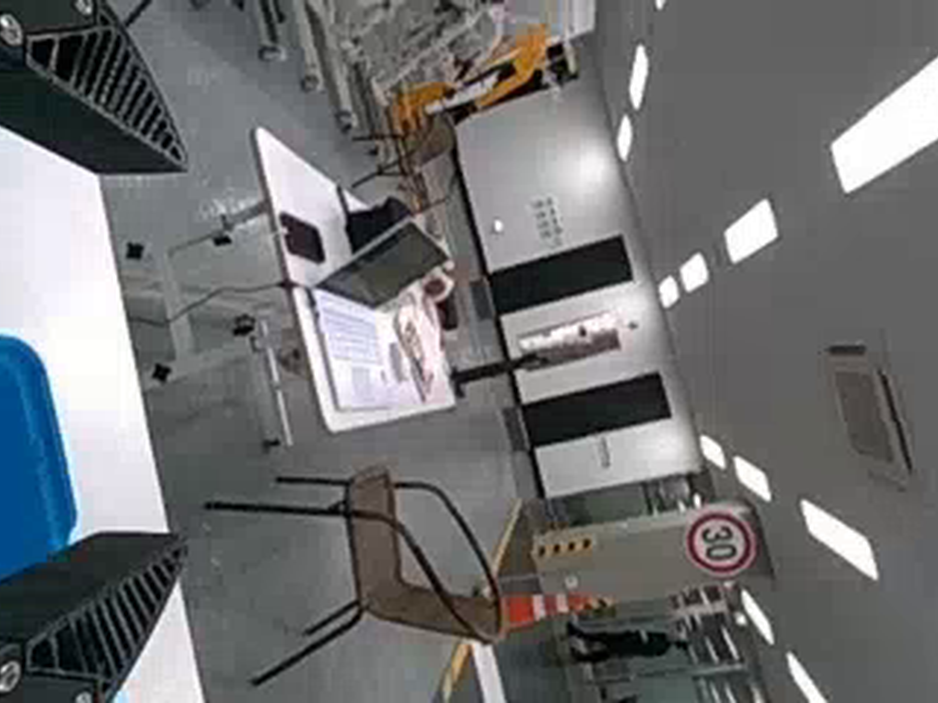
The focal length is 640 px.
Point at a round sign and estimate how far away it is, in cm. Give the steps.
Location: (719, 534)
Edges: (687, 544), (754, 544)
Span in the image = 754 − 687 = 67 px
Actual span ≈ 44.9 cm
Distance = focal length × actual span ÷ span in the image = 640 × 44.9 ÷ 67 = 428.9 cm
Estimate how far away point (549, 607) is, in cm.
453.3
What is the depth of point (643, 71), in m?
6.99
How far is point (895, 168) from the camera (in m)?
2.88
